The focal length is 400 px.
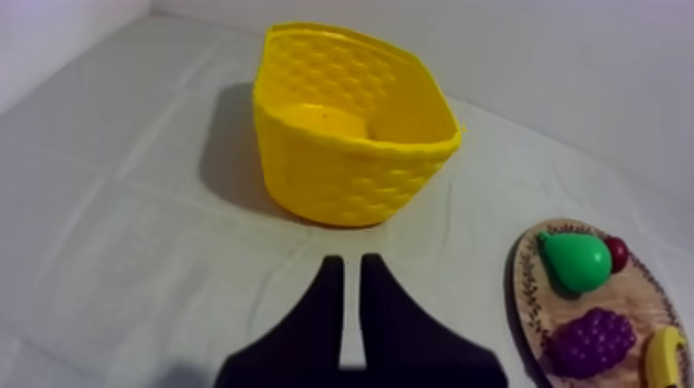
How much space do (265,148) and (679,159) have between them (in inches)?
36.18

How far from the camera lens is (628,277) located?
0.464 metres

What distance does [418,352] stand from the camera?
7.3 cm

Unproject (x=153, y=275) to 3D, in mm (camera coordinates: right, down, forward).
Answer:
(-160, 64, 299)

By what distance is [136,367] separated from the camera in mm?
236

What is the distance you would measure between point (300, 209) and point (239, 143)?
13.8 centimetres

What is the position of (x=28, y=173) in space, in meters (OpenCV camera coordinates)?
(-0.343, -0.025, 0.329)

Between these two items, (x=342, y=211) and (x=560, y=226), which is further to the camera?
(x=560, y=226)

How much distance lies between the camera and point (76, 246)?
292 mm

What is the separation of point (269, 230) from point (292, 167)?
7.4 cm

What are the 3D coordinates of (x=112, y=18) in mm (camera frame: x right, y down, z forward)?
(-415, -318, 566)

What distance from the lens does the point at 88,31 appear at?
51.6 cm

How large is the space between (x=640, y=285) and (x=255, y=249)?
52.8cm

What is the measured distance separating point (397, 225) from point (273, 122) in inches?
7.38

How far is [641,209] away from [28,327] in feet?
3.099

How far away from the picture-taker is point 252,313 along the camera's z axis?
0.301 metres

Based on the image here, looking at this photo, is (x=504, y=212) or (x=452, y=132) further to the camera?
(x=504, y=212)

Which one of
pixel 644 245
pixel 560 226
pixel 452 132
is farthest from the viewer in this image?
pixel 644 245

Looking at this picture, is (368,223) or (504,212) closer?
(368,223)

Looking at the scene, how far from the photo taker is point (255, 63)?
0.623 metres

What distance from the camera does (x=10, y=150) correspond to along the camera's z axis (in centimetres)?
34.2

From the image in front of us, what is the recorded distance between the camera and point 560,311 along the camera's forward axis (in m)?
0.386

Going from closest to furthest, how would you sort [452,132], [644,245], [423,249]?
[452,132], [423,249], [644,245]
